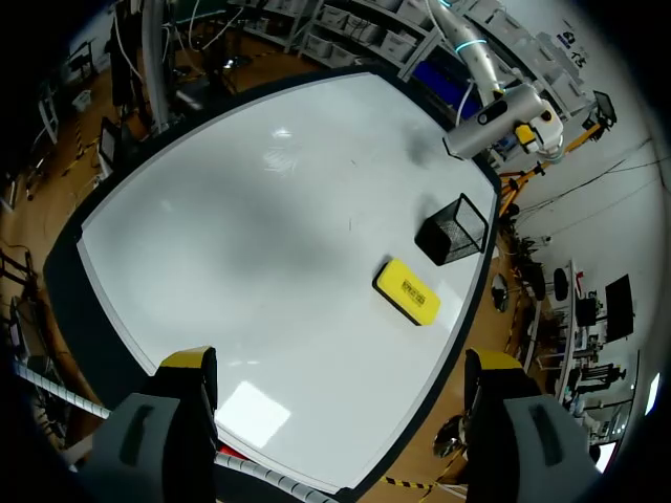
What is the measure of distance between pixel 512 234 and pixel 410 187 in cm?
247.8

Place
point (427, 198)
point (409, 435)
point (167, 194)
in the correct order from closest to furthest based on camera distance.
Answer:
point (167, 194)
point (409, 435)
point (427, 198)

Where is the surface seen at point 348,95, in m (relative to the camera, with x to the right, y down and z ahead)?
(0.019, -0.397, 0.442)

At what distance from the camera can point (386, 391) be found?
0.269m

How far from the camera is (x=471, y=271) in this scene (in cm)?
40.6

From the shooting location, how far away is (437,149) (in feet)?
1.657

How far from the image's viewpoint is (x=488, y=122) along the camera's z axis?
0.218 meters

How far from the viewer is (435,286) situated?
1.164 ft

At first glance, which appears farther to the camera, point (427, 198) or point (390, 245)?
point (427, 198)

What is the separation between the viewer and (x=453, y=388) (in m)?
1.219

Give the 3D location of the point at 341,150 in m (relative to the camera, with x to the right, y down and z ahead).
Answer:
(0.000, -0.192, 0.368)

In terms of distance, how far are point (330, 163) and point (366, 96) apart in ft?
0.991

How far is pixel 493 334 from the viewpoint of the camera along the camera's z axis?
151.6 cm

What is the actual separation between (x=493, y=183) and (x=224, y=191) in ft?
2.553

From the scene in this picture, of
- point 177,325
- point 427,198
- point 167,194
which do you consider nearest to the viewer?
point 177,325

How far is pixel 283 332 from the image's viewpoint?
247 millimetres

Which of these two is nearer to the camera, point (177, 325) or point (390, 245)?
point (177, 325)

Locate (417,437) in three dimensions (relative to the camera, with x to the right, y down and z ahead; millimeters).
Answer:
(502, 1184, 1018)

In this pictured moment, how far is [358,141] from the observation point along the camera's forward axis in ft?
1.285

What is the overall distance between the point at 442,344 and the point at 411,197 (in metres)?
0.274

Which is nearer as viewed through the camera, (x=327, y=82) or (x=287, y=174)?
(x=287, y=174)

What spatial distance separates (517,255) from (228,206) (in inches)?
110.26

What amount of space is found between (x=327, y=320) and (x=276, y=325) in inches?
2.57
